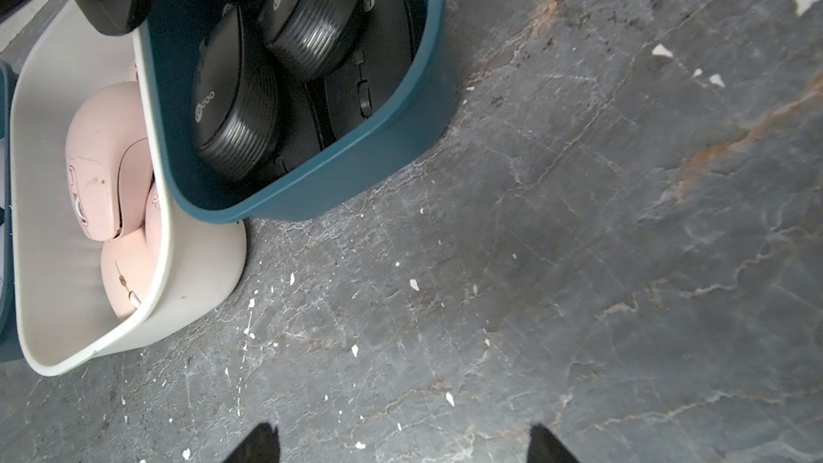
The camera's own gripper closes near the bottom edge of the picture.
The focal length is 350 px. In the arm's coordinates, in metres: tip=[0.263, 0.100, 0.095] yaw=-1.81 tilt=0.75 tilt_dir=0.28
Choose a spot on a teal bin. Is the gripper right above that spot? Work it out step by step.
Teal bin: pixel (422, 123)
Where the gripper would land: (481, 379)
Gap right in the picture ≈ -0.015 m
Gap up in the picture ≈ 0.109 m
Picture right, in the arm's axes = (cos(yaw), sin(yaw)) = (cos(-1.81), sin(-1.81)) = (-0.237, -0.972)
Picture up, in the arm's axes = (-sin(yaw), cos(yaw)) = (0.972, -0.237)
Move = gap right * picture right + gap up * picture up = -0.015 * (-0.237, -0.972) + 0.109 * (0.972, -0.237) = (0.110, -0.011) m
Target = tip + move = (0.263, 0.100) + (0.110, -0.011) = (0.373, 0.089) m
Length of the move = sqrt(0.110^2 + (-0.011)^2) = 0.111 m
Lined up (within 0.02 m)? 0.111 >= 0.02, so no
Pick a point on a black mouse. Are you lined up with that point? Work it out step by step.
Black mouse: pixel (237, 97)
Where the gripper would land: (481, 379)
Gap right in the picture ≈ -0.102 m
Gap up in the picture ≈ 0.126 m
Picture right, in the arm's axes = (cos(yaw), sin(yaw)) = (cos(-1.81), sin(-1.81)) = (-0.237, -0.972)
Picture up, in the arm's axes = (-sin(yaw), cos(yaw)) = (0.972, -0.237)
Move = gap right * picture right + gap up * picture up = -0.102 * (-0.237, -0.972) + 0.126 * (0.972, -0.237) = (0.147, 0.069) m
Target = tip + move = (0.263, 0.100) + (0.147, 0.069) = (0.410, 0.169) m
Length of the move = sqrt(0.147^2 + 0.069^2) = 0.162 m
Lined up (within 0.02 m)? 0.162 >= 0.02, so no
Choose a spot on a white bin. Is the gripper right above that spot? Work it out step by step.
White bin: pixel (73, 330)
Where the gripper would land: (481, 379)
Gap right in the picture ≈ -0.281 m
Gap up in the picture ≈ 0.014 m
Picture right, in the arm's axes = (cos(yaw), sin(yaw)) = (cos(-1.81), sin(-1.81)) = (-0.237, -0.972)
Picture up, in the arm's axes = (-sin(yaw), cos(yaw)) = (0.972, -0.237)
Move = gap right * picture right + gap up * picture up = -0.281 * (-0.237, -0.972) + 0.014 * (0.972, -0.237) = (0.080, 0.270) m
Target = tip + move = (0.263, 0.100) + (0.080, 0.270) = (0.343, 0.370) m
Length of the move = sqrt(0.080^2 + 0.270^2) = 0.282 m
Lined up (within 0.02 m)? 0.282 >= 0.02, so no
